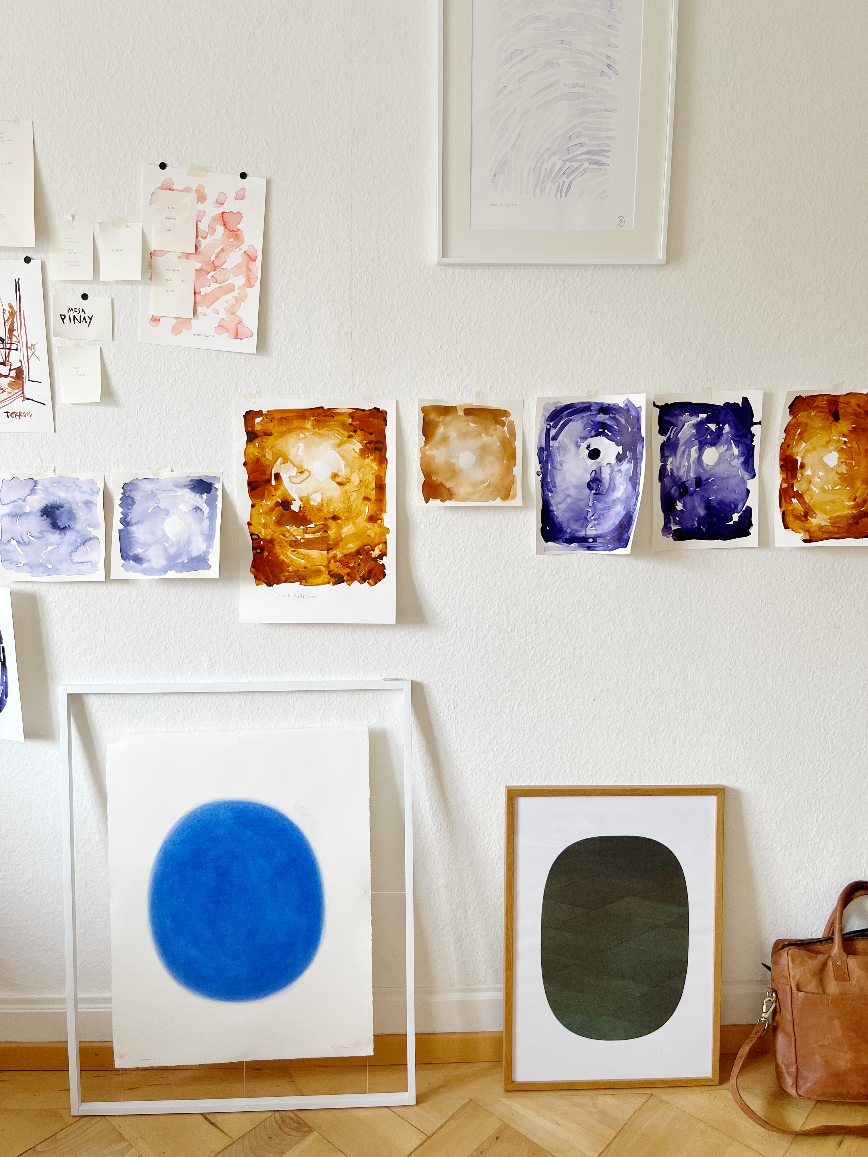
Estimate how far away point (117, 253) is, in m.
1.534
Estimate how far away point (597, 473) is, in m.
1.620
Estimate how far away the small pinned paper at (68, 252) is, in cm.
153.6
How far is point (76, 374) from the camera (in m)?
1.564
